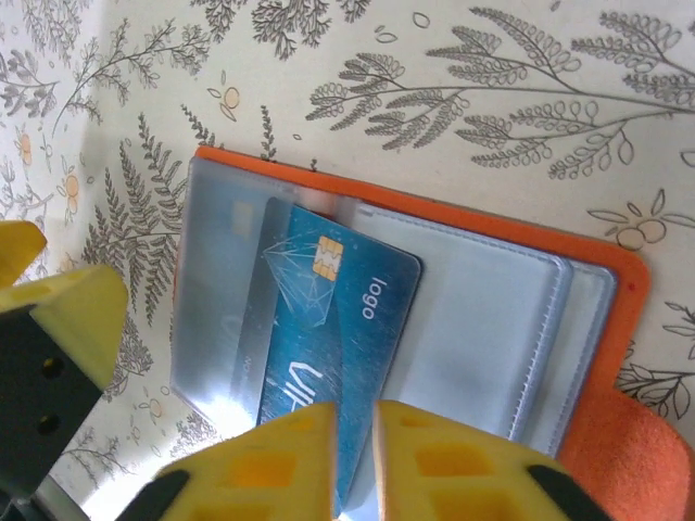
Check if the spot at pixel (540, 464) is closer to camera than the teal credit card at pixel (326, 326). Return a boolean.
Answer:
True
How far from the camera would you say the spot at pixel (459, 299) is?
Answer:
4.2 inches.
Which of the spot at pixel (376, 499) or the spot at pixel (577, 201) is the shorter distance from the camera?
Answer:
The spot at pixel (577, 201).
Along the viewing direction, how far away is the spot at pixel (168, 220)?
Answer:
6.9 inches.
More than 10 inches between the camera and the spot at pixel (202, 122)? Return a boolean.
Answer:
False
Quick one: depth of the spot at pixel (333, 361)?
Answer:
5.1 inches.
